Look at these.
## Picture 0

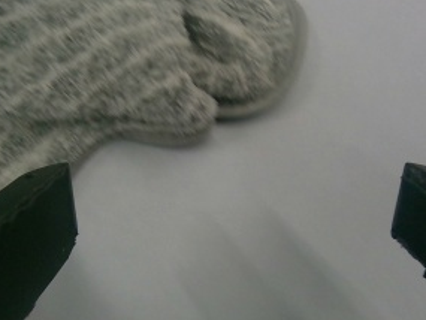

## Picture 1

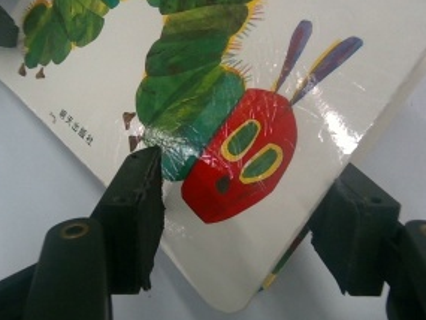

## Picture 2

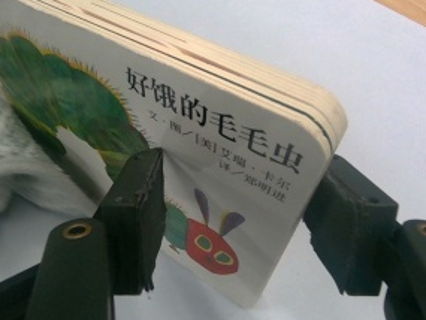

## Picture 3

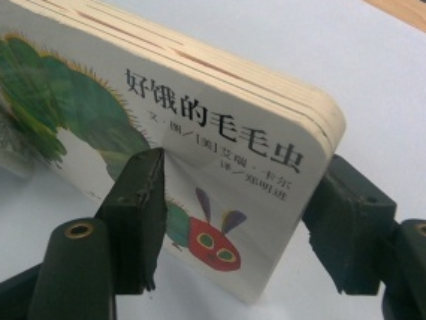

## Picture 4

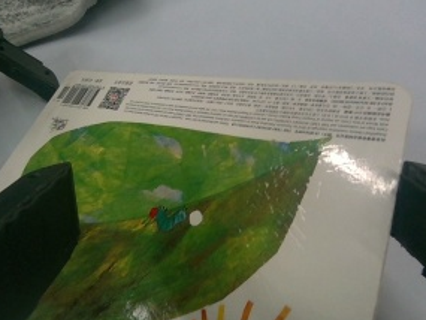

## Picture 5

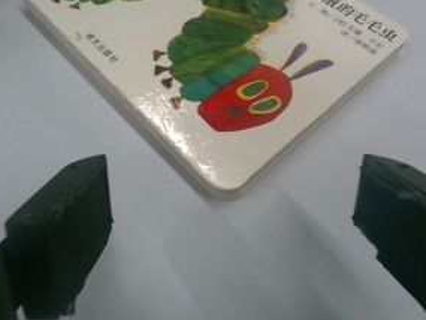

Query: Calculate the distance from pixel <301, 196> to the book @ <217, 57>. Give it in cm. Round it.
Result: Estimated: 7 centimetres.
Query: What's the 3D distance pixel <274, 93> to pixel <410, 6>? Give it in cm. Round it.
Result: Best guess: 11 centimetres.
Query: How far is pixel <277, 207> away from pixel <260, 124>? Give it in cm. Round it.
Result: It comes to 3 centimetres.
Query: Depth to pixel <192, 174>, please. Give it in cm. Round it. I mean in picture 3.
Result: I'd estimate 9 centimetres.
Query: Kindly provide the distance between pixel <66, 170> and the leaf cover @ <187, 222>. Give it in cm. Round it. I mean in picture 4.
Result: I'd say 5 centimetres.
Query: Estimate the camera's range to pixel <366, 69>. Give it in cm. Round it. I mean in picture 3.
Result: I'd say 28 centimetres.
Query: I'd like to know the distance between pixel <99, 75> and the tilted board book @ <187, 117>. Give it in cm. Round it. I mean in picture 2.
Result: It comes to 3 centimetres.
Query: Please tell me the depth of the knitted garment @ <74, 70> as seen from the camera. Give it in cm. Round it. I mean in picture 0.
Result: The camera is 15 centimetres from the knitted garment @ <74, 70>.
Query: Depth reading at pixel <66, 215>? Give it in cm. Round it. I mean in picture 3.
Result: Its depth is about 19 centimetres.
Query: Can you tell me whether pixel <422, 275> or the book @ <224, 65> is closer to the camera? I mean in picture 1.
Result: It looks like pixel <422, 275> is nearer.
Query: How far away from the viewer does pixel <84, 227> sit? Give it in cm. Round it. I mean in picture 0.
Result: Its depth is about 14 centimetres.
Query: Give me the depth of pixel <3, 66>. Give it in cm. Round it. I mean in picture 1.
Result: It's 18 centimetres away.
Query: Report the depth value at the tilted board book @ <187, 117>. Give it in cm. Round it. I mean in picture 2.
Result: I'd say 8 centimetres.
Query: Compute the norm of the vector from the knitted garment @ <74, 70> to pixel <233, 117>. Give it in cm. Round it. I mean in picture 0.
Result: Close to 8 centimetres.
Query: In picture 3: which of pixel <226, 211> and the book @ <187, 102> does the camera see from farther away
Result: Pixel <226, 211> is further.
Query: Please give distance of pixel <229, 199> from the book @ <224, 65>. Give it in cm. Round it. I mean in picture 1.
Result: Best guess: 4 centimetres.
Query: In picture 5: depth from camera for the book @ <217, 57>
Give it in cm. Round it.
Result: It's about 15 centimetres away.
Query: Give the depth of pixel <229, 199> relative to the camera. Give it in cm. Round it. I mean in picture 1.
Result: Estimated at 9 centimetres.
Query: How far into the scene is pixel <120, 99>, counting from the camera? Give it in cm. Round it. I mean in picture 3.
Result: Maybe 9 centimetres.
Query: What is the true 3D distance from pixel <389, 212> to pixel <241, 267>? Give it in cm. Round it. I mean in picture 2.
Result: Best guess: 6 centimetres.
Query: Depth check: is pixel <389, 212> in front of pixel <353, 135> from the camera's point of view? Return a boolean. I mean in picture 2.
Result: true
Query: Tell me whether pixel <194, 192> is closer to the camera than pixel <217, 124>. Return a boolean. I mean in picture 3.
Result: false
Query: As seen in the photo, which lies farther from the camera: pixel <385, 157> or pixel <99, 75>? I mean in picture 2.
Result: Pixel <385, 157> is farther.
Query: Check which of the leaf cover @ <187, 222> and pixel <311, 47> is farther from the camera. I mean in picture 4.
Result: I think pixel <311, 47>.
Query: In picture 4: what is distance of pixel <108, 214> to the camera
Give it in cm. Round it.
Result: Its depth is about 13 centimetres.
